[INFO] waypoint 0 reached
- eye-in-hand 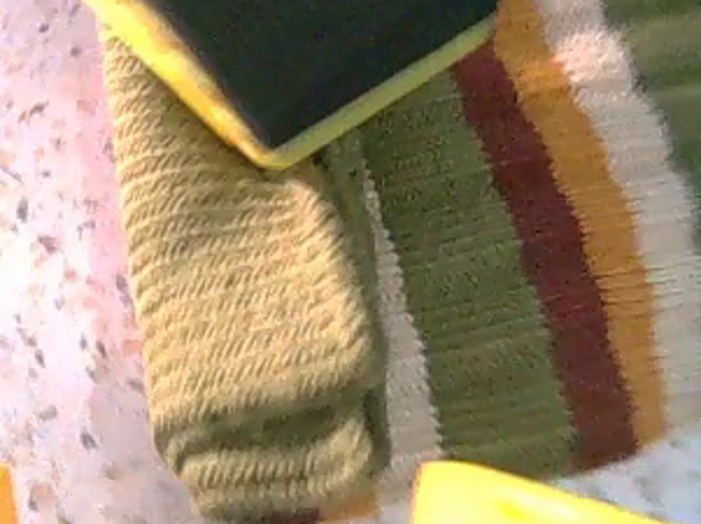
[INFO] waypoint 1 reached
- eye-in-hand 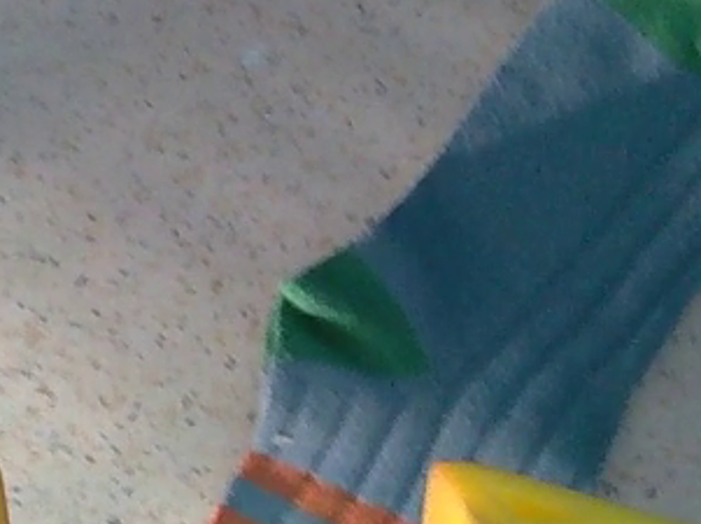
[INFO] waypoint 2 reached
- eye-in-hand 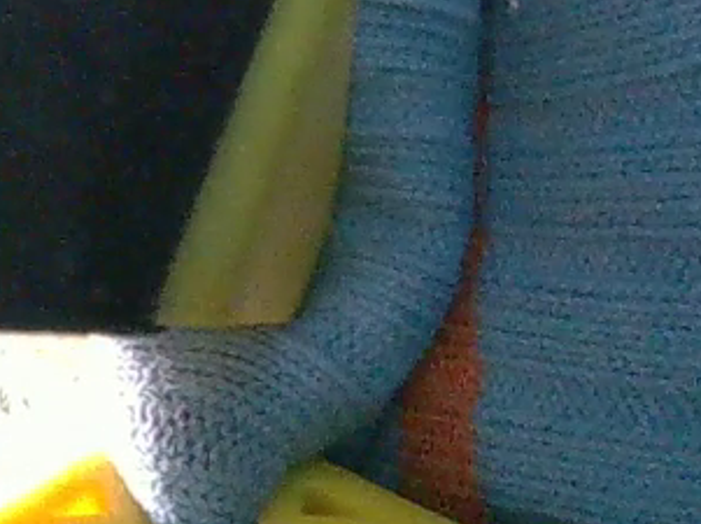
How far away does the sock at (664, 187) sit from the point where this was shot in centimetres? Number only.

8.5

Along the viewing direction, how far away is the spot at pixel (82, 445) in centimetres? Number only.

12.7

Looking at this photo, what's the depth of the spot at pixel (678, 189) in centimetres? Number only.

8.5

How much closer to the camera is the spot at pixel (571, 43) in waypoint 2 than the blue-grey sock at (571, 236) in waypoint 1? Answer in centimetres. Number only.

17.4

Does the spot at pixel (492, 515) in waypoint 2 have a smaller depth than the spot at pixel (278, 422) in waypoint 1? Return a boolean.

true

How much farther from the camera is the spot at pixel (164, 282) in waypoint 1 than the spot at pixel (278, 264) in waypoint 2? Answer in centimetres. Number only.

21.9

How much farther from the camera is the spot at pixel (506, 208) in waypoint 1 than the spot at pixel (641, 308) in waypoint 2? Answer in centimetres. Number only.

18.4

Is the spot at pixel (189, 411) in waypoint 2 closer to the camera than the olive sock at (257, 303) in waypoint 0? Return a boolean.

true

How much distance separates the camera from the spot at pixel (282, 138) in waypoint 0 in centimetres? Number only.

10.4

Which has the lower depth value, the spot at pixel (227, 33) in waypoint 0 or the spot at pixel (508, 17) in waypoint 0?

spot at pixel (227, 33) in waypoint 0

